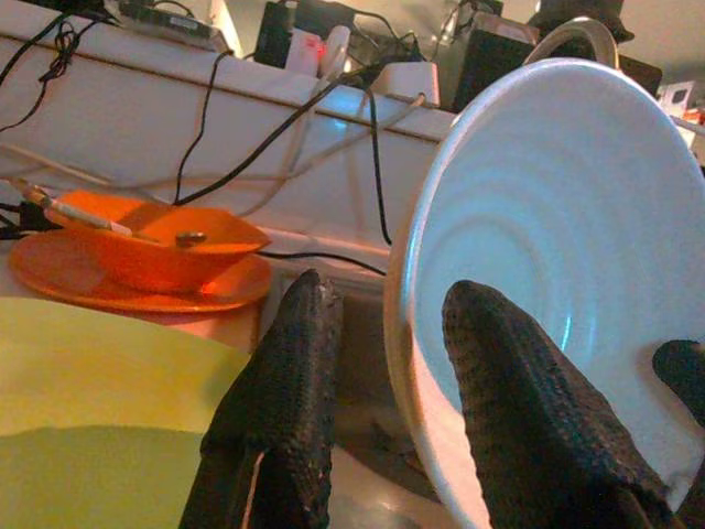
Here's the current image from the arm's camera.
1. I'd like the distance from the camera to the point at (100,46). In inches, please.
18.9 inches
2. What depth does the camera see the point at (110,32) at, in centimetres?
47.7 centimetres
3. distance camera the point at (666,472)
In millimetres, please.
154 millimetres
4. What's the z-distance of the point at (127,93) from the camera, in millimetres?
508 millimetres
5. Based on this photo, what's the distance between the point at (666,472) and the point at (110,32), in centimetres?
59.6 centimetres
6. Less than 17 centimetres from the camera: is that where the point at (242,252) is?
No
